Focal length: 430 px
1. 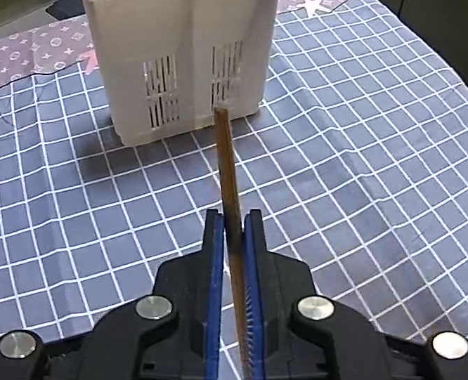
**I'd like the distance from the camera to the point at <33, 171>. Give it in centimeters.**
35.7 centimeters.

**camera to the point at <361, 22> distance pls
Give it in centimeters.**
49.7 centimeters.

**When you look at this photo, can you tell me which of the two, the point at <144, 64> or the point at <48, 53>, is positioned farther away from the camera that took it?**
The point at <48, 53>.

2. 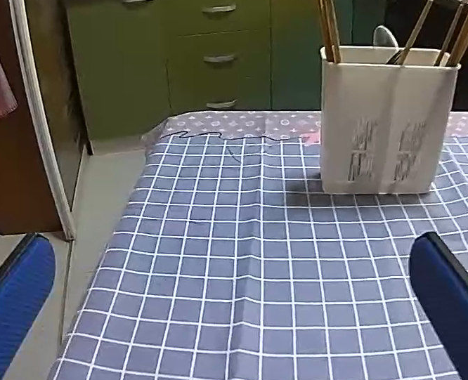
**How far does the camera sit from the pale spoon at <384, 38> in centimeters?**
43.7 centimeters.

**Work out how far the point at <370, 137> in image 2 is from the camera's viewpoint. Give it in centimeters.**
44.4 centimeters.

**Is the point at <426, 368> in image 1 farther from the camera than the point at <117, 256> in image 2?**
No.

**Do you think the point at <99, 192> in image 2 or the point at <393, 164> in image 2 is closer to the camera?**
The point at <393, 164> in image 2.

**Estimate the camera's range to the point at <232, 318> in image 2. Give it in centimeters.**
35.7 centimeters.

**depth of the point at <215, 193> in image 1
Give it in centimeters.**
35.6 centimeters.

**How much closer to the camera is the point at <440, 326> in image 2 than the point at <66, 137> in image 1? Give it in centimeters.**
28.2 centimeters.

